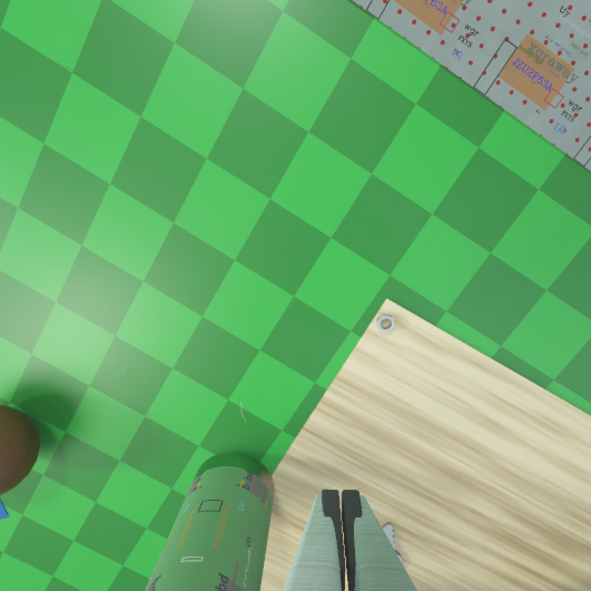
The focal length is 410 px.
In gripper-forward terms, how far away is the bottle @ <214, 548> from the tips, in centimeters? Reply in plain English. The fingertips would come level with the bottle @ <214, 548> after a forward move of 4.2 cm.
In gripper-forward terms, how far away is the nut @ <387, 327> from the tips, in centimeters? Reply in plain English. The fingertips would come level with the nut @ <387, 327> after a forward move of 11.4 cm.
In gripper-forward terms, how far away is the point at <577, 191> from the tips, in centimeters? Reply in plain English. The fingertips would come level with the point at <577, 191> after a forward move of 11.7 cm.
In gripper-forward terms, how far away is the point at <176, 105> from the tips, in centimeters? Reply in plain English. The fingertips would come level with the point at <176, 105> after a forward move of 11.8 cm.
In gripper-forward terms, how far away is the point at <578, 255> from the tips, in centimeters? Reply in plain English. The fingertips would come level with the point at <578, 255> after a forward move of 11.7 cm.
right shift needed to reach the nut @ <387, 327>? yes
